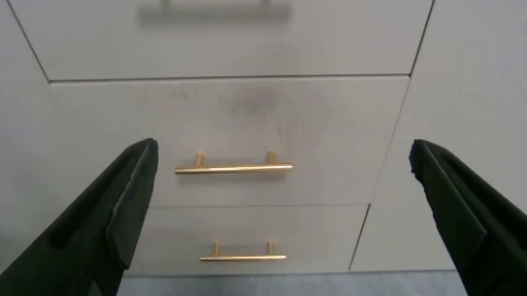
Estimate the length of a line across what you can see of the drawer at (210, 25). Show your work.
Physical size ≈ 40.2 cm
Opposite edges: (22, 25), (424, 25)
Size in pixels = 424 - 22 = 402 px
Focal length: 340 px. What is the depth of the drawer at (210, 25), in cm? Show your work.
Distance from the camera = focal length × physical size / size in pixels = 340 × 40.2 / 402 = 34.0 cm
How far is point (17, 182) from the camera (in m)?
0.50
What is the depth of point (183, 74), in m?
0.37
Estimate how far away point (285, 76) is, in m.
0.38
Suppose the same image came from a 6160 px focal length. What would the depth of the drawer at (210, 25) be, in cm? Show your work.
Distance from the camera = focal length × physical size / size in pixels = 6160 × 40.2 / 402 = 616.0 cm
